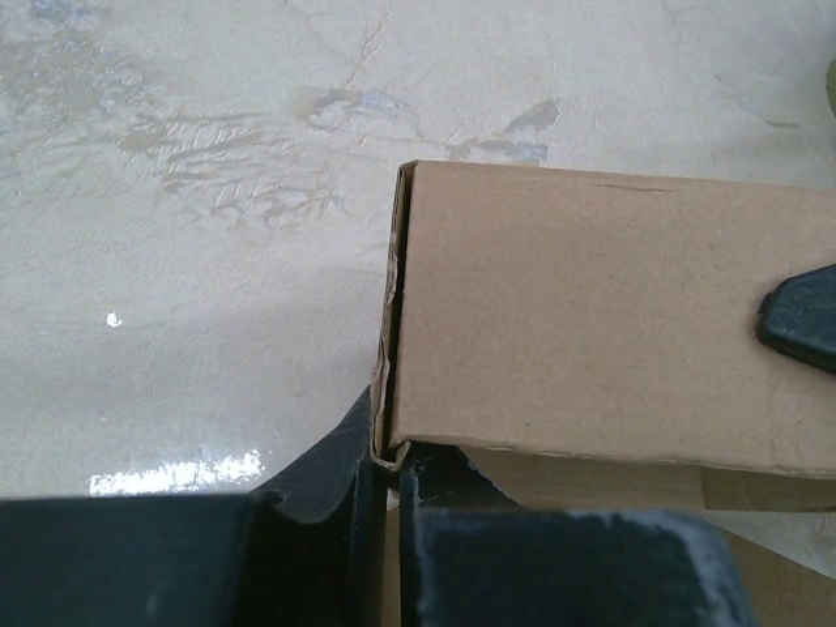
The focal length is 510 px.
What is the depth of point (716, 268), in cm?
9.8
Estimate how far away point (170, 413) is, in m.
0.176
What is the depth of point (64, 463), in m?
0.167
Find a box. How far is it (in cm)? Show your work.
Pixel: (567, 338)
Opposite edges: (383, 328), (774, 353)
Span in pixels = sqrt((774 - 383)**2 + (353 - 328)**2) = 392 px
True span ~ 7.2 cm
Distance = focal length * true span / span in pixels = 510 * 7.2 / 392 = 9.4 cm
